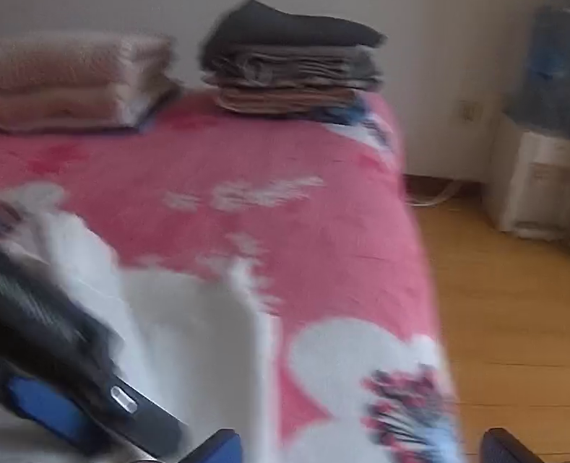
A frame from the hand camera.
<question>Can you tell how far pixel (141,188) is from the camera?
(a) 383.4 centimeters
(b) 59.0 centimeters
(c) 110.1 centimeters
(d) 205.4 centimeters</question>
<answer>(b) 59.0 centimeters</answer>
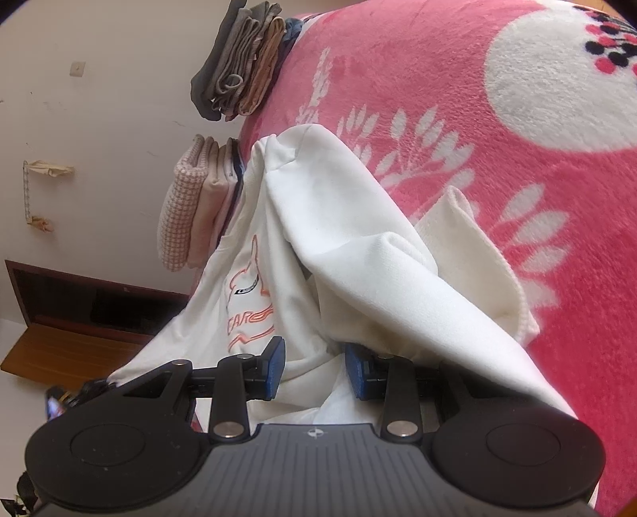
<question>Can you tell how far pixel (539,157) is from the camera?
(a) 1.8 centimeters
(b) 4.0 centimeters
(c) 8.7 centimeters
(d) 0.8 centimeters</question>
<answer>(c) 8.7 centimeters</answer>
